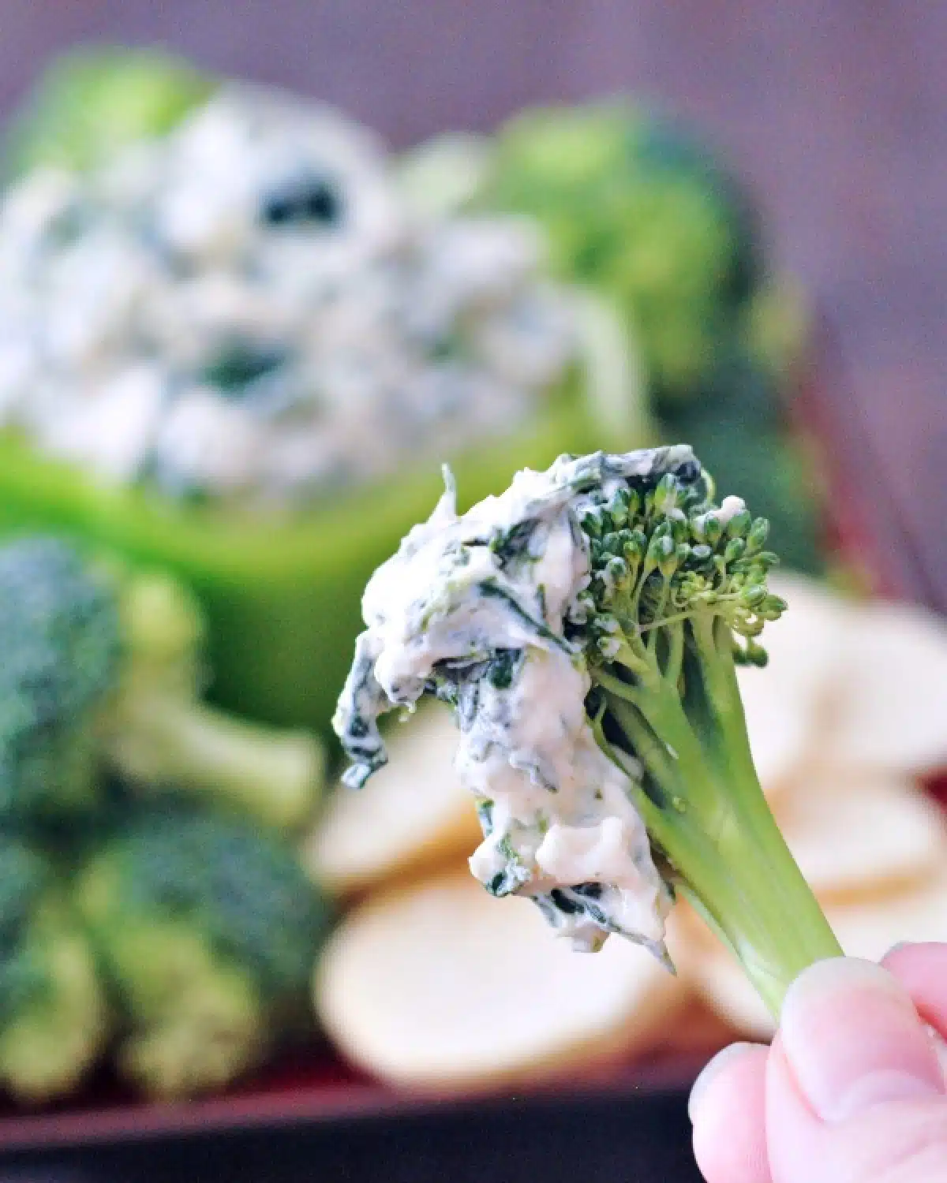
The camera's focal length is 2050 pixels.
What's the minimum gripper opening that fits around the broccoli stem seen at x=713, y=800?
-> 0.011 m
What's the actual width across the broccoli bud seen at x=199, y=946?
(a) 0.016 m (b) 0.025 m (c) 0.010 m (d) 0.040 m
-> (d) 0.040 m
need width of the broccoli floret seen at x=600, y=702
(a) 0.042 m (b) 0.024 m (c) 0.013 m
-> (a) 0.042 m
